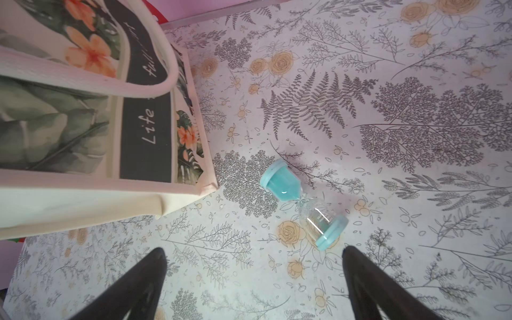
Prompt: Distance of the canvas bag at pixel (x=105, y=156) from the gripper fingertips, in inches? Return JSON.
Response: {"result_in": 6.1}

